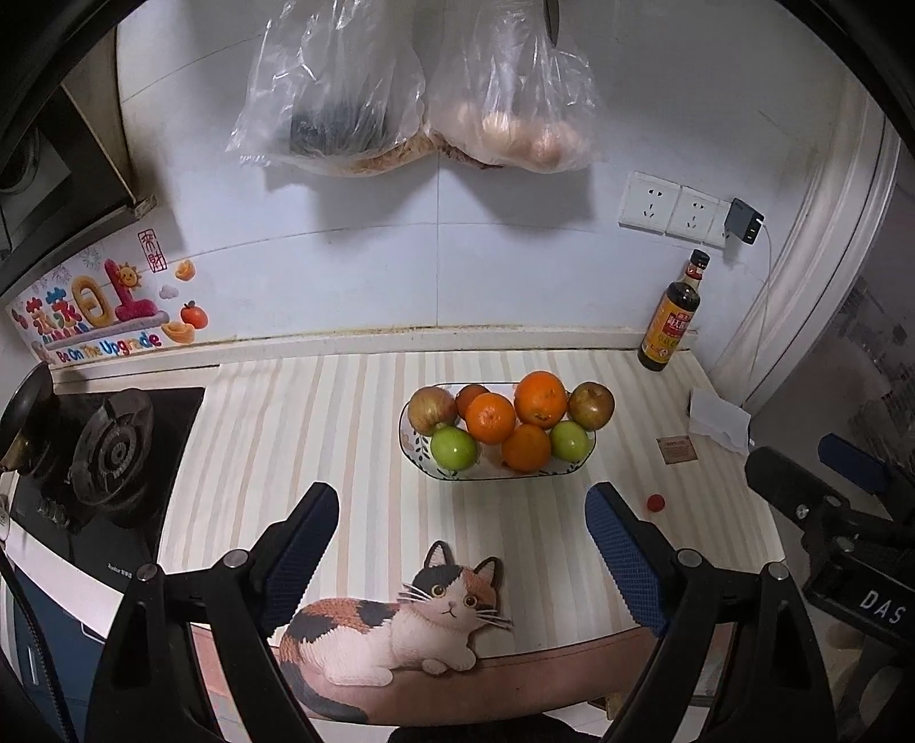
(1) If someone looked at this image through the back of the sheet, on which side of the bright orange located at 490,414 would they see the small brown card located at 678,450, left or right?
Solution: left
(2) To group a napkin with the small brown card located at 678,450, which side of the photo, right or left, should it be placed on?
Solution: right
